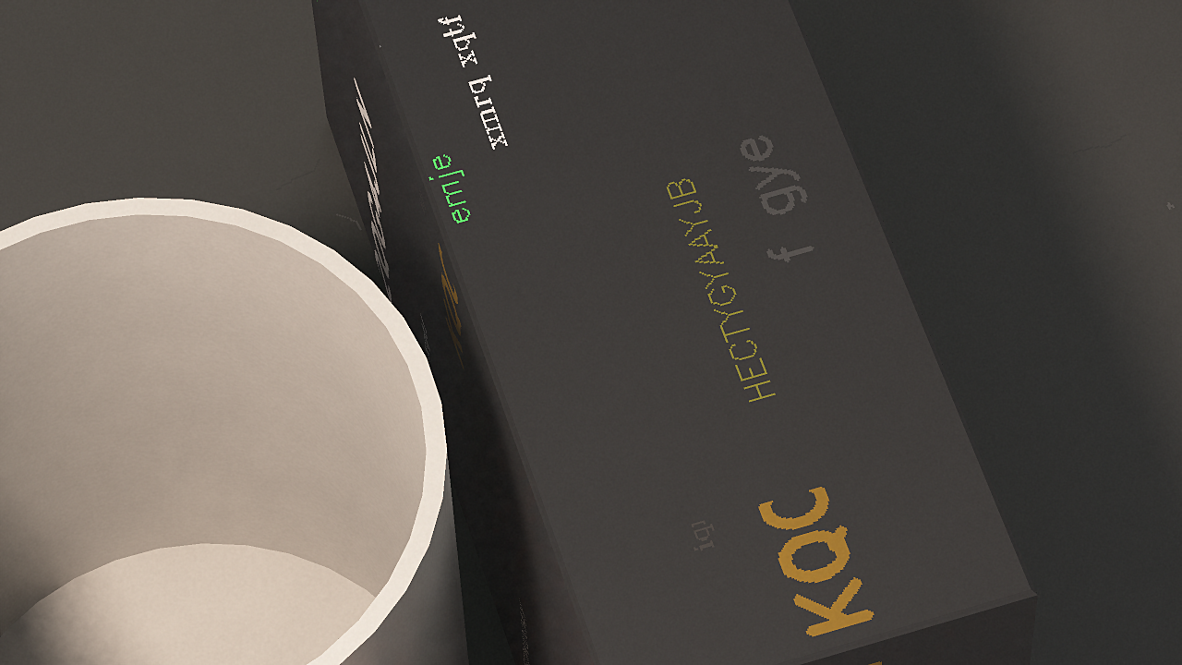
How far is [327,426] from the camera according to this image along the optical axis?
0.76 metres

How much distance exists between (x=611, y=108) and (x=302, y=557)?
109 mm

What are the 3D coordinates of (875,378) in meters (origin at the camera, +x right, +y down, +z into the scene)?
(0.042, 0.007, 0.715)

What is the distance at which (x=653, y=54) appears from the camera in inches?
29.39

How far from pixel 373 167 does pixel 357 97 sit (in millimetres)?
13

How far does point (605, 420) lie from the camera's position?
713mm

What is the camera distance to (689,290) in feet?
2.38

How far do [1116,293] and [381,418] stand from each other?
0.513 feet

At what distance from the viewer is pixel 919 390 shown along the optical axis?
71.4 cm

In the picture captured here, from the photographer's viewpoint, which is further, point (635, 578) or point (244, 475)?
point (244, 475)

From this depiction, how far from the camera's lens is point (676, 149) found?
0.74 meters

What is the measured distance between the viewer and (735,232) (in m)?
0.73

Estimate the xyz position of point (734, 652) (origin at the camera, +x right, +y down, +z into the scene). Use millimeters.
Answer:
(21, 46, 692)

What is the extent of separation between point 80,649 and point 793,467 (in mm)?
149

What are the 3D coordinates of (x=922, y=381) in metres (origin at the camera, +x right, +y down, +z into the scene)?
(0.049, 0.007, 0.715)

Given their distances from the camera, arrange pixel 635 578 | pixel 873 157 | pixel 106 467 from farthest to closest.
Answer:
pixel 873 157, pixel 106 467, pixel 635 578

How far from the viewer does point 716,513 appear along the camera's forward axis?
704 millimetres

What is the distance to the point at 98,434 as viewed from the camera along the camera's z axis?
0.77 meters

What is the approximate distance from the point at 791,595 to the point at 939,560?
0.073 ft

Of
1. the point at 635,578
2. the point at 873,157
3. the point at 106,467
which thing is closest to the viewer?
the point at 635,578

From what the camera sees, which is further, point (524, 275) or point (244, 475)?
point (244, 475)

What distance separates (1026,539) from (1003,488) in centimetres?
1.1
